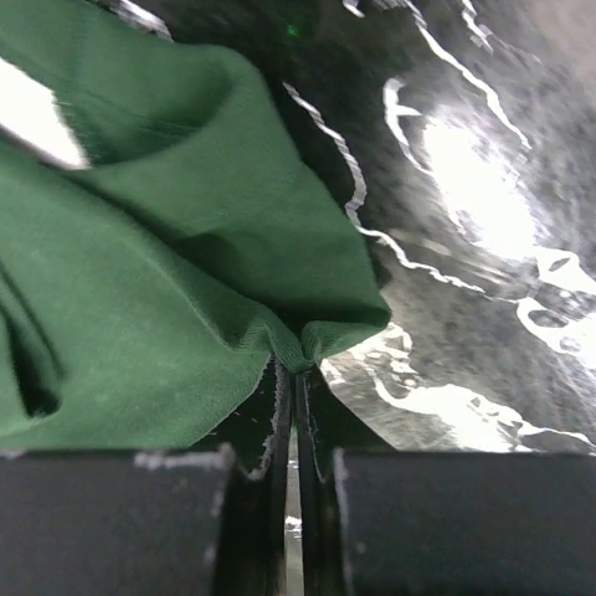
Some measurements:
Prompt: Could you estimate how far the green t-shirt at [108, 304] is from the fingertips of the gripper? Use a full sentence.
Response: The gap between the jaw tips and the green t-shirt is about 6.1 centimetres.

